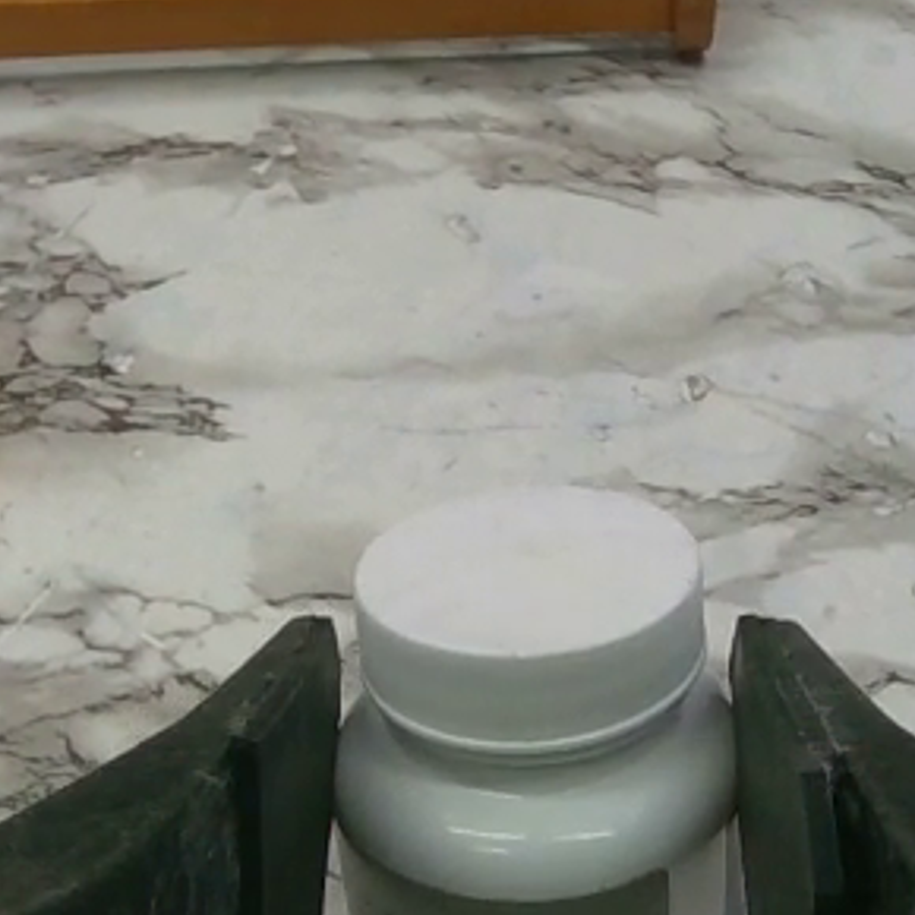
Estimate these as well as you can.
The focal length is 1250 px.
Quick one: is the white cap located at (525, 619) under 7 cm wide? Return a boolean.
true
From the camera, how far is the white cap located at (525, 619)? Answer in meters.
The white cap located at (525, 619) sits about 0.128 m away.
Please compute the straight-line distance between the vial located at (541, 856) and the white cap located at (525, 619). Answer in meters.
About 0.024 m, straight-line.
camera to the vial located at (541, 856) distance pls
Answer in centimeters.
About 12.4 cm.
